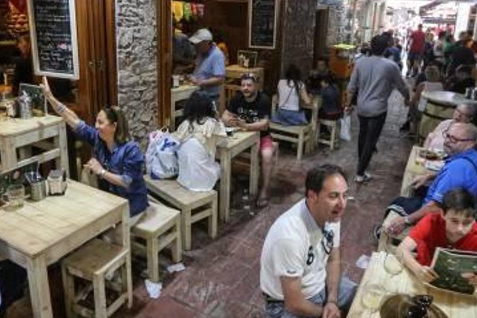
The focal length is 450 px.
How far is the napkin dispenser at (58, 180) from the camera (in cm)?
319.9
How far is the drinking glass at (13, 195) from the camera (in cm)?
302.0
